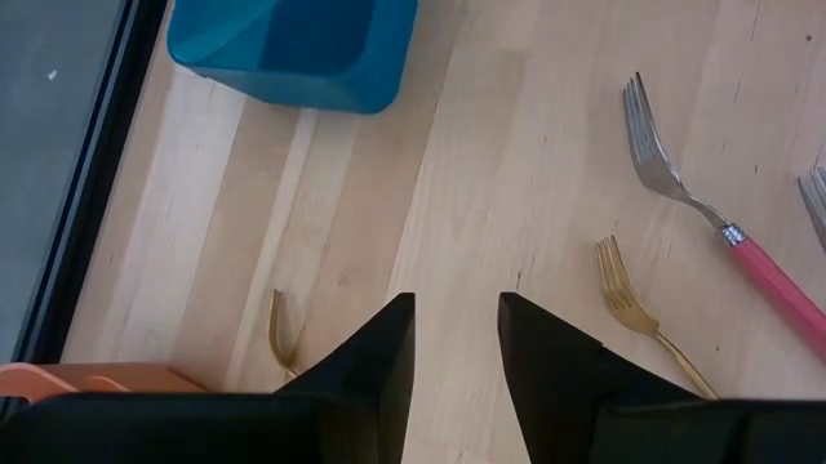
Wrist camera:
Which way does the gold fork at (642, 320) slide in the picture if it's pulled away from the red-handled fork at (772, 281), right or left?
left
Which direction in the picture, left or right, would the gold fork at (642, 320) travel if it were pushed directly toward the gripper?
left
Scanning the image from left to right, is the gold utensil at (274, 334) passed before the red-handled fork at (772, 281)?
yes
